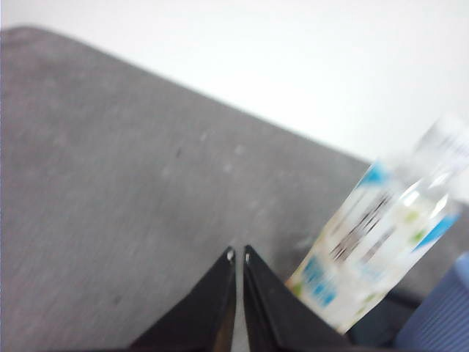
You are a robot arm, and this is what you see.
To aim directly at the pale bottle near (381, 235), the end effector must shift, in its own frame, down.
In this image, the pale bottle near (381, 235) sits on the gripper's right.
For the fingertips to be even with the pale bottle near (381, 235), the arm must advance 8.5 centimeters.
